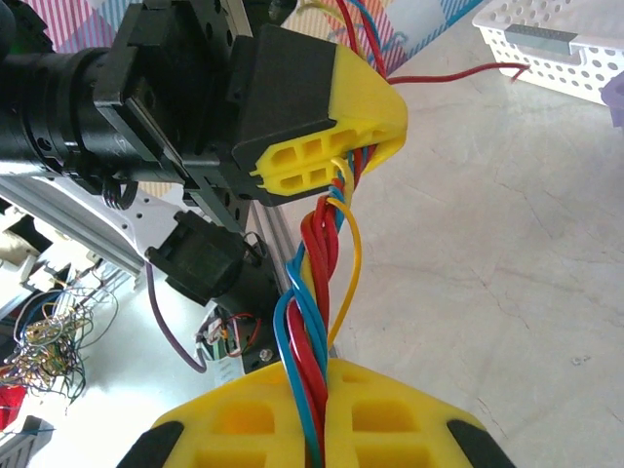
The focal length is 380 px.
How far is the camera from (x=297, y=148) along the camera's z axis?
145mm

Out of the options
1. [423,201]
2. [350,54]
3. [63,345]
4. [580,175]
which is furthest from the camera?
[63,345]

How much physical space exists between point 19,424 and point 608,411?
30.70 inches

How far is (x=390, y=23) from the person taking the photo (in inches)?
25.30

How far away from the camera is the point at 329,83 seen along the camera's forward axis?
139mm

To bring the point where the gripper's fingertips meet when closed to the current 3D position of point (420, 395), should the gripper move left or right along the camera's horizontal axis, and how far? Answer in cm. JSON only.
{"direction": "right", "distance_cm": 2.0}

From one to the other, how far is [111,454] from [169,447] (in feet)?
1.79

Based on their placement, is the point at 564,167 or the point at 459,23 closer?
the point at 564,167

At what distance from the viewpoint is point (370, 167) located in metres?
0.17

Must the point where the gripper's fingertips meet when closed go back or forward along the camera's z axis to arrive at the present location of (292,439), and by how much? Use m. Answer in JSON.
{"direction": "back", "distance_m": 0.033}

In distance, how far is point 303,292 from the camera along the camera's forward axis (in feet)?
0.27

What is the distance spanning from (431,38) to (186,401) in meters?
0.69

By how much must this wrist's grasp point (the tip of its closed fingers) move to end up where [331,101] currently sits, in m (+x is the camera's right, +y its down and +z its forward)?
(0.007, -0.083, 0.043)

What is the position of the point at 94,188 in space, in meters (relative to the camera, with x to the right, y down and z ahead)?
(-0.093, -0.020, 0.166)

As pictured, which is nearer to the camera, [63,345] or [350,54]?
[350,54]

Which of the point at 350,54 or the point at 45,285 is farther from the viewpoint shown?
the point at 45,285

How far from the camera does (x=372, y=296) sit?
0.39 metres

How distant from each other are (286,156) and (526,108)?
0.38 meters

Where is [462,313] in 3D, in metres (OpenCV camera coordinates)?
(0.133, 0.067, 0.328)

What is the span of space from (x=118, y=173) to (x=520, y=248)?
0.32m

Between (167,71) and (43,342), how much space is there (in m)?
0.72

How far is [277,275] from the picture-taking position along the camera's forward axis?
0.50 m

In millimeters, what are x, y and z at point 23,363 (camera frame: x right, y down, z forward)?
(-492, 222, 659)

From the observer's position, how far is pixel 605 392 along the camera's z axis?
24.2cm

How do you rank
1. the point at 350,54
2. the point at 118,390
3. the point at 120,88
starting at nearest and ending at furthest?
1. the point at 120,88
2. the point at 350,54
3. the point at 118,390

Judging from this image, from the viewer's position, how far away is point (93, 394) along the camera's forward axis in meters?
0.59

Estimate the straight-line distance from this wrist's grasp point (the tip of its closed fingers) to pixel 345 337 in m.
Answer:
0.30
